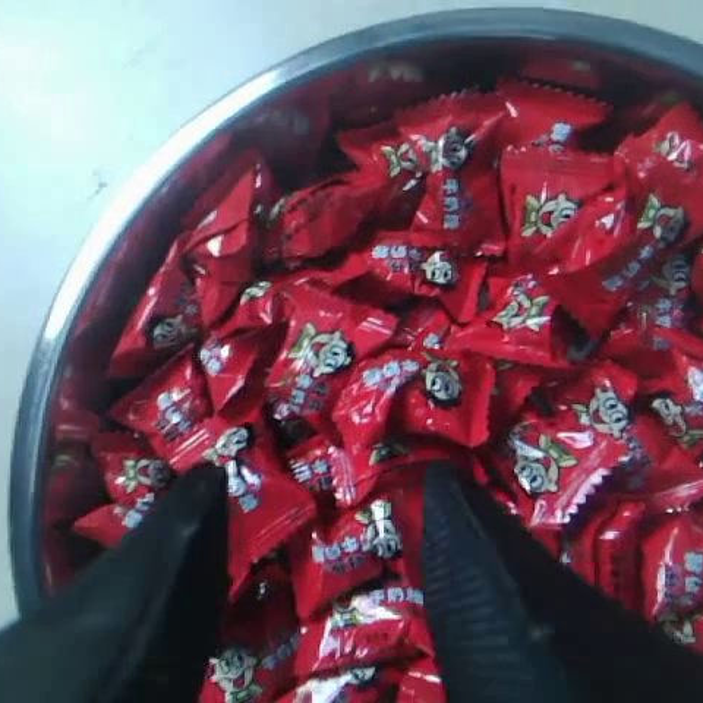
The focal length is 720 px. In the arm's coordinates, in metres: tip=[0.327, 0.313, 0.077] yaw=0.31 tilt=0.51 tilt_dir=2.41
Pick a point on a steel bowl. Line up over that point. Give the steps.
Steel bowl: pixel (467, 47)
Where the gripper would land: (391, 467)
Error right in the picture ≈ 0.018 m
Error up in the picture ≈ 0.106 m
Picture right, in the arm's axes = (cos(yaw), sin(yaw)) = (cos(0.31), sin(0.31)) = (0.952, 0.305)
Picture up, in the arm's axes = (-sin(yaw), cos(yaw)) = (-0.305, 0.952)
Move = error right × picture right + error up × picture up = 0.018 × (0.952, 0.305) + 0.106 × (-0.305, 0.952) = (-0.015, 0.106) m
Goal = tip + move = (0.327, 0.313) + (-0.015, 0.106) = (0.312, 0.419) m
Length of the move = √((-0.015)² + 0.106²) = 0.107 m
Already lined up (within 0.02 m)? 0.107 ≥ 0.02, so no
